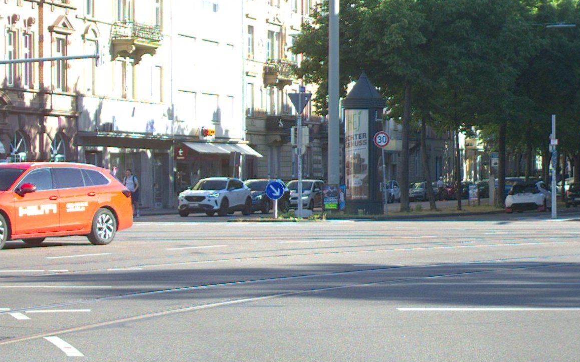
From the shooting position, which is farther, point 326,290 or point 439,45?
point 439,45

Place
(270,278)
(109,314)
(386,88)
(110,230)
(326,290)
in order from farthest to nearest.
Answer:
(386,88)
(110,230)
(270,278)
(326,290)
(109,314)

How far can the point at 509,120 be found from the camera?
78.5 m

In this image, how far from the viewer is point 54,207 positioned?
94.9 feet

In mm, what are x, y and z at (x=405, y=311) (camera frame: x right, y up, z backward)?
(1136, -1270, -16818)

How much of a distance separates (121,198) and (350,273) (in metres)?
8.95

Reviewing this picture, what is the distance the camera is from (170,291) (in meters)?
19.1

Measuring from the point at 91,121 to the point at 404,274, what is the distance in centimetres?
5600

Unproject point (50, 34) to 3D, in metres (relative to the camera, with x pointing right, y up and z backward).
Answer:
(-10.18, 6.21, -73.46)

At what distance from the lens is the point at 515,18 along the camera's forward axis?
69.1 m

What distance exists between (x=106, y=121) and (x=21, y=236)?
49.8m

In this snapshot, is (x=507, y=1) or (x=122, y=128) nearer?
(x=507, y=1)

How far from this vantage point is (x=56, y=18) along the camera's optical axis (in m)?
73.8

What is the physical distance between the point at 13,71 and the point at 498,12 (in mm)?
20027

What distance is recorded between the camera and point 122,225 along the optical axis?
30.6 m

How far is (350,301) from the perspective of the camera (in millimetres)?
17705

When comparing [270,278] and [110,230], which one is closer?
[270,278]

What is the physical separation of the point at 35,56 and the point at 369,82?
14.1 meters

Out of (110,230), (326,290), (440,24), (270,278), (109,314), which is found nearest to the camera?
(109,314)

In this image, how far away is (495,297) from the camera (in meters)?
18.5

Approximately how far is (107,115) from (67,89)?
13.8 ft

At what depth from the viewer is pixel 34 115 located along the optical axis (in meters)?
71.9

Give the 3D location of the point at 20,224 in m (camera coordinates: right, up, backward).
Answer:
(-4.43, -0.71, -28.38)
